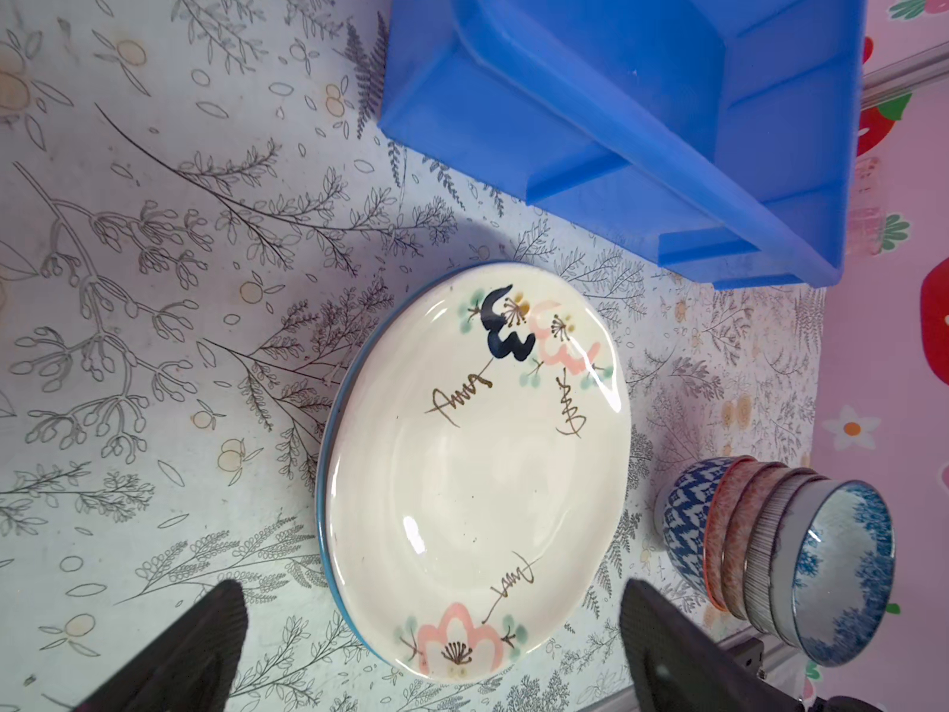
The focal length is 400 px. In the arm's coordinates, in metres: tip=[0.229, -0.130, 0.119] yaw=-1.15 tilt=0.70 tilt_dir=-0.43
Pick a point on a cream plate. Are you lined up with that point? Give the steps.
Cream plate: at (477, 448)
Going straight down, the gripper lands at: (328, 507)
Error right in the image ≈ 0.089 m
Error up in the image ≈ 0.008 m
Image right, in the arm's axes = (cos(yaw), sin(yaw)) = (cos(-1.15), sin(-1.15)) = (0.408, -0.913)
Image up, in the arm's axes = (-sin(yaw), cos(yaw)) = (0.913, 0.408)
Move = error right · image right + error up · image up = 0.089 · (0.408, -0.913) + 0.008 · (0.913, 0.408) = (0.044, -0.078) m
Goal = tip + move = (0.229, -0.130) + (0.044, -0.078) = (0.273, -0.208) m
Length of the move = √(0.044² + (-0.078)²) = 0.090 m
Lined up (within 0.02 m)? 0.090 ≥ 0.02, so no
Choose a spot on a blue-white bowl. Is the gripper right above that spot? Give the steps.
Blue-white bowl: at (845, 565)
Going straight down, the gripper lands at: (328, 507)
Error right in the image ≈ 0.375 m
Error up in the image ≈ -0.090 m
Image right, in the arm's axes = (cos(yaw), sin(yaw)) = (cos(-1.15), sin(-1.15)) = (0.408, -0.913)
Image up, in the arm's axes = (-sin(yaw), cos(yaw)) = (0.913, 0.408)
Move = error right · image right + error up · image up = 0.375 · (0.408, -0.913) + (-0.090) · (0.913, 0.408) = (0.071, -0.379) m
Goal = tip + move = (0.229, -0.130) + (0.071, -0.379) = (0.300, -0.509) m
Length of the move = √(0.071² + (-0.379)²) = 0.386 m
Lined up (within 0.02 m)? 0.386 ≥ 0.02, so no
